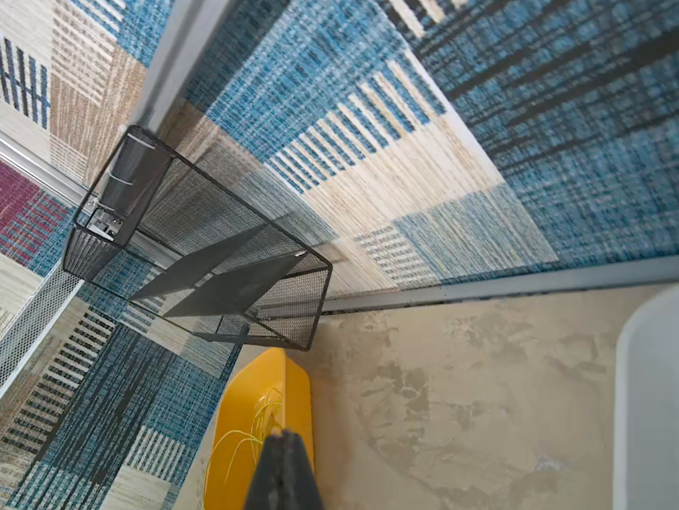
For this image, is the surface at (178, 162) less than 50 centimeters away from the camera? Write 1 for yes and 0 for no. 1
